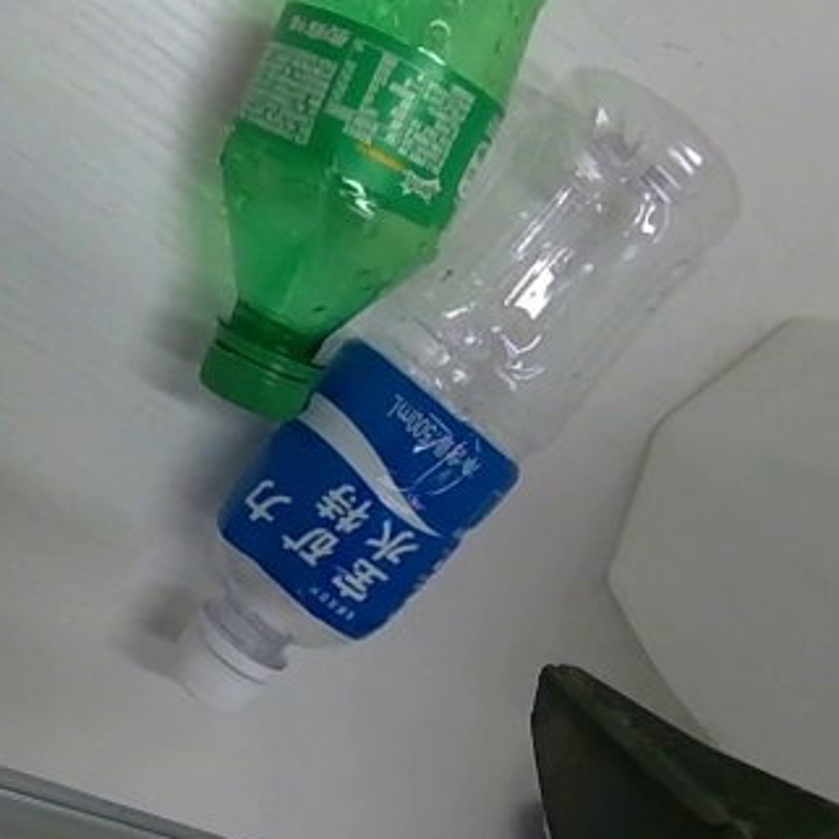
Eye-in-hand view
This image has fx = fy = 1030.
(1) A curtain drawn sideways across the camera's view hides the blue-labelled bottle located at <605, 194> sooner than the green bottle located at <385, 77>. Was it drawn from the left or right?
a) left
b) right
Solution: b
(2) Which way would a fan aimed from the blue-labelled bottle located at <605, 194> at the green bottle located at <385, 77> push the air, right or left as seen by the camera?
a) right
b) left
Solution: b
